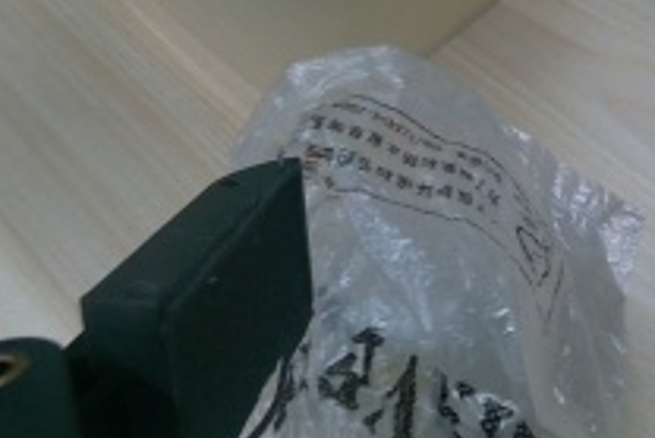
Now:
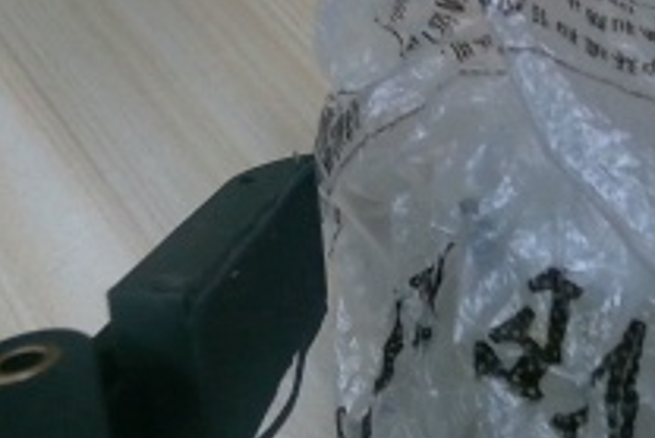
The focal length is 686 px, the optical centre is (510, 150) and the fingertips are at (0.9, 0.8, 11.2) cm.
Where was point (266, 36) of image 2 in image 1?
[196, 163]
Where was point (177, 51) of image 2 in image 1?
[123, 181]
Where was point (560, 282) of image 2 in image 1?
[370, 335]
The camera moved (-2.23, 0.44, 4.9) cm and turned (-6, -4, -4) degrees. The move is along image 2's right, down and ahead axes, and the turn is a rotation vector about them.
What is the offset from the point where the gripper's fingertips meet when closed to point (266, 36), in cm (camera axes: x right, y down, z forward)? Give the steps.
Same point in image 1: (196, 163)
Lens distortion: small
With the camera's turn undone = (196, 163) rotated by (6, 4, 4) degrees = (253, 72)
Disparity in y = 72 − 36 = 36 px
Pixels from centre = 72 − 150 = -78 px
Depth = (focal length × move down − pixels from centre × move ahead) ÷ disparity = (686 × 0.44 − (-78) × 4.9) ÷ 36 = (301.84 − (-382.2)) ÷ 36 = 684.04 ÷ 36 = 19.0 cm
Right of the camera = (x − centre x) × depth ÷ focal length = (266 − 510) × 19.0 ÷ 686 = -6.8 cm
Down from the camera = (y − centre y) × depth ÷ focal length = (36 − 150) × 19.0 ÷ 686 = -3.2 cm
Offset = (right, down, depth) − fingertips = (-6.8, -3.2, 19.0) − (0.9, 0.8, 11.2) = (-7.7, -4.0, 7.8) cm
If I closed now, would that point be between the fingertips? no
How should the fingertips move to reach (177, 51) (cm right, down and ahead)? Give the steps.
Same point in image 1: (123, 181)
Lens distortion: small
With the camera's turn undone = (123, 181) rotated by (6, 4, 4) degrees = (184, 85)
Disparity in y = 85 − 51 = 34 px
Pixels from centre = 85 − 150 = -65 px
Depth = (focal length × move down − pixels from centre × move ahead) ÷ disparity = (686 × 0.44 − (-65) × 4.9) ÷ 34 = (301.84 − (-318.5)) ÷ 34 = 620.34 ÷ 34 = 18.2 cm
Right of the camera = (x − centre x) × depth ÷ focal length = (177 − 510) × 18.2 ÷ 686 = -8.8 cm
Down from the camera = (y − centre y) × depth ÷ focal length = (51 − 150) × 18.2 ÷ 686 = -2.6 cm
Offset = (right, down, depth) − fingertips = (-8.8, -2.6, 18.2) − (0.9, 0.8, 11.2) = (-9.7, -3.4, 7.0) cm
If I closed now, would that point be between the fingertips? no
